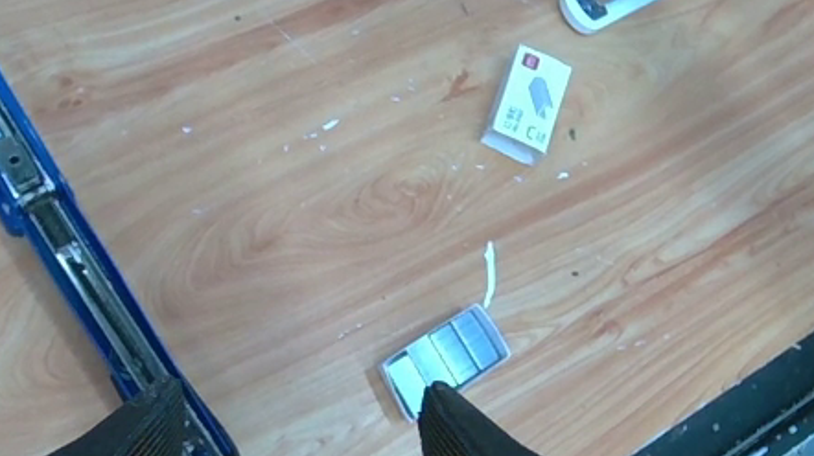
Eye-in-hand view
Operator: the small white printed cardboard box, width
Robot: 3.1 cm
Operator: Could you tell me how long the small white printed cardboard box is in the real world?
Robot: 5.7 cm
